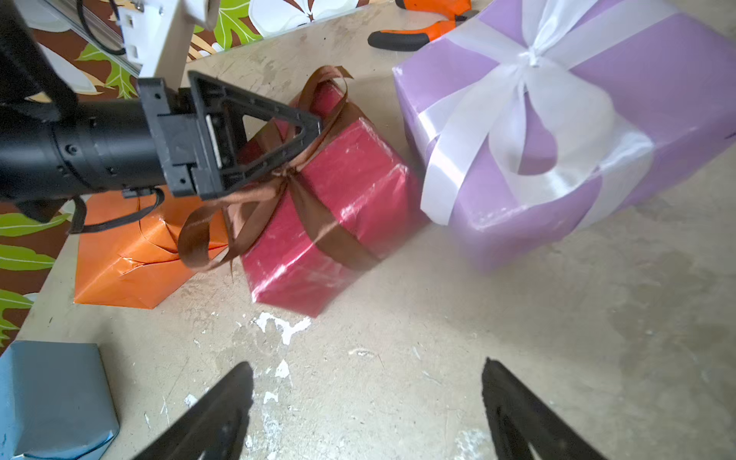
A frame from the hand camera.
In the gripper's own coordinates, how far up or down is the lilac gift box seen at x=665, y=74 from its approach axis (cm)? Up: 9.4 centimeters.
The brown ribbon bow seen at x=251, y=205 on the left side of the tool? Yes.
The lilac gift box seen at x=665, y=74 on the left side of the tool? No.
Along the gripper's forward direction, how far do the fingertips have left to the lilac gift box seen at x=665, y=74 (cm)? 7.0 centimeters.
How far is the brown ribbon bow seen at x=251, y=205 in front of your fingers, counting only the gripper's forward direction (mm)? 116 millimeters.
